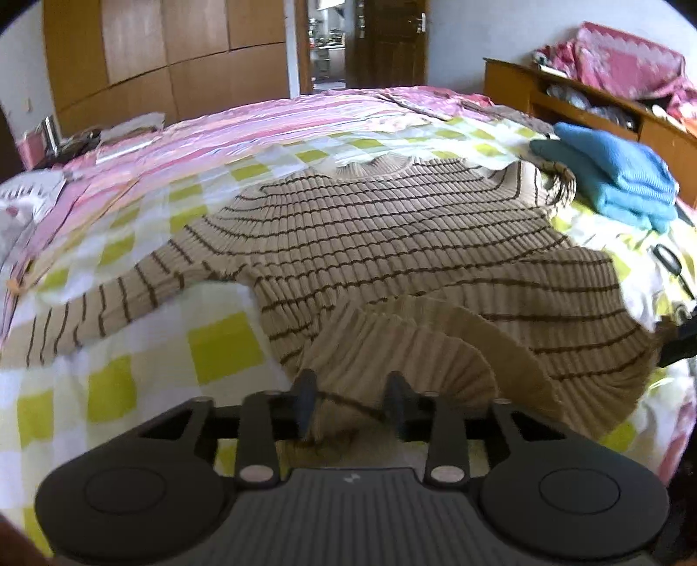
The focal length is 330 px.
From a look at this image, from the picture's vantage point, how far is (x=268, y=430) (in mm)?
76

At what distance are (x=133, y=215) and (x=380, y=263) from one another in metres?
0.400

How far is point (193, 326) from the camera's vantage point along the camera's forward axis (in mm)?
253

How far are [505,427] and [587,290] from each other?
22.6cm

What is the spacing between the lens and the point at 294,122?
0.760 meters

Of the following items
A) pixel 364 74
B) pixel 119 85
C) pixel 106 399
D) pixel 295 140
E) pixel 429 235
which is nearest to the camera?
pixel 106 399

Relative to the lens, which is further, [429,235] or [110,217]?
[110,217]

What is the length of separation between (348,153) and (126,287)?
410 millimetres

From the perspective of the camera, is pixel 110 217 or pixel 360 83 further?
pixel 360 83

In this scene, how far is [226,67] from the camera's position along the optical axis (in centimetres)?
164.1

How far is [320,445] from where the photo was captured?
0.549 feet

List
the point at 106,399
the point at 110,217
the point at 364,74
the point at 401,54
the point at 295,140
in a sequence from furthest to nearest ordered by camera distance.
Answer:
the point at 364,74, the point at 401,54, the point at 295,140, the point at 110,217, the point at 106,399

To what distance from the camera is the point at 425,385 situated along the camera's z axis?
0.161 m

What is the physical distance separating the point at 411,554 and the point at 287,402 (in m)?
0.065

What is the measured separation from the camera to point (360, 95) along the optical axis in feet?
3.326

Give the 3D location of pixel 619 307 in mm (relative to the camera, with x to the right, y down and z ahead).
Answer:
(237, 4, 215)

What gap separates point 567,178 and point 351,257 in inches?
17.16

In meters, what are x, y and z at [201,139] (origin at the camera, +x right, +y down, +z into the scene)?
(-0.408, -0.443, 0.738)

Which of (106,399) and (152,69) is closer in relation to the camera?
(106,399)

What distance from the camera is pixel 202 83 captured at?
1630mm

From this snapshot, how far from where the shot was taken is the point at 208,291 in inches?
10.86

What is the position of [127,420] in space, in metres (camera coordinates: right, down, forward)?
(-0.167, 0.088, 0.190)

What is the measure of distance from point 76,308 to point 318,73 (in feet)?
18.996
